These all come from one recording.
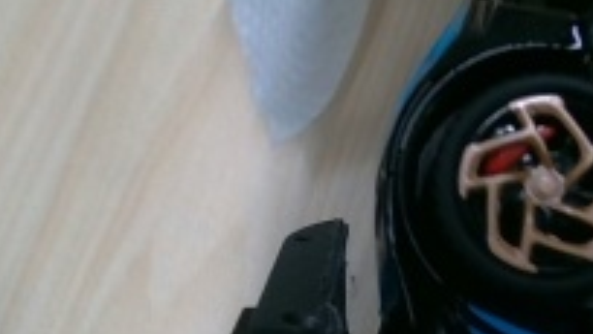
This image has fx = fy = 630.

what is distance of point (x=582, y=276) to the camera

2.7 inches

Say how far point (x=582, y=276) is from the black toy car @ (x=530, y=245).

0.3 inches

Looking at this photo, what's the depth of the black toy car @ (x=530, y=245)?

2.9 inches

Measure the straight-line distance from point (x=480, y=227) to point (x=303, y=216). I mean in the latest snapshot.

2.8 inches

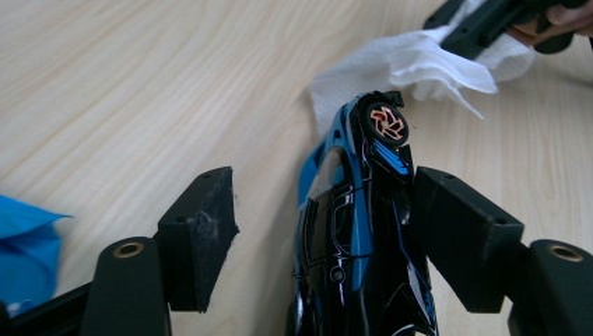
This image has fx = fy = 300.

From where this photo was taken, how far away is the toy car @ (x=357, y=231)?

3.5 inches

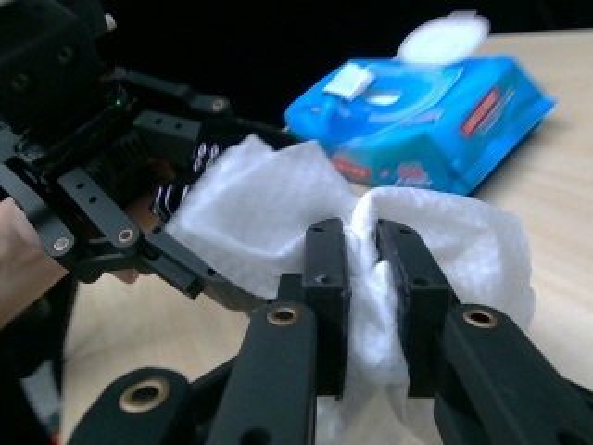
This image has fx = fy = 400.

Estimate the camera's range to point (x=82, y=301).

16.8 inches

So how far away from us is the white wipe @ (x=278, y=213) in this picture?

4.6 inches

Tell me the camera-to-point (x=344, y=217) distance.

4.5 inches

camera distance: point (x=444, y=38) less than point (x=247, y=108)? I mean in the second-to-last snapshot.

yes

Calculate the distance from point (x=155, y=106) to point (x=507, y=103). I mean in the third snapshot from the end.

4.3 inches

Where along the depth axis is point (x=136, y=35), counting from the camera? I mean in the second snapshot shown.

8.6 inches

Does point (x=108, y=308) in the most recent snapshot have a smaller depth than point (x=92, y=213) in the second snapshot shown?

no

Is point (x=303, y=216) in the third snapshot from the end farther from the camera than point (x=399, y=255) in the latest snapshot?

yes

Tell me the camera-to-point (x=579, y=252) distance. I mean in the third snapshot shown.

8.4 inches

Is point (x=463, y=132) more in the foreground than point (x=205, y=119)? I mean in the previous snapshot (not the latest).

no

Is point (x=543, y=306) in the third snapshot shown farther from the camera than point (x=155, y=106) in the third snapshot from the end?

yes

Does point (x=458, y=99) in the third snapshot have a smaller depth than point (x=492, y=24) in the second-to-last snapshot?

no

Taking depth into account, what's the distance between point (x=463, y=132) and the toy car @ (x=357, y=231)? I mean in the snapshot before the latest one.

7.1 inches

